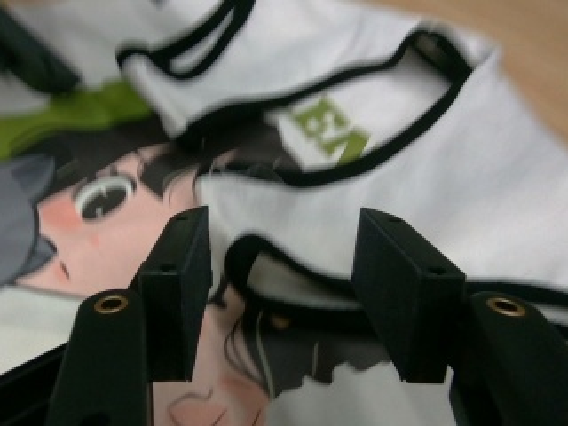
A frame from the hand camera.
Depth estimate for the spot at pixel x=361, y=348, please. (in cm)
12.1 cm
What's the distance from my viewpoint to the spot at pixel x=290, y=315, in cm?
12.4 cm
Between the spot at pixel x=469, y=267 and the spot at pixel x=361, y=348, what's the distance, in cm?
5.2 cm
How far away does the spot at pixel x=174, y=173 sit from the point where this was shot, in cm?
15.1 cm
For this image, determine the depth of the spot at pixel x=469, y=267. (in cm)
14.2 cm
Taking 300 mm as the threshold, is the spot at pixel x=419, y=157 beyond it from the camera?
no
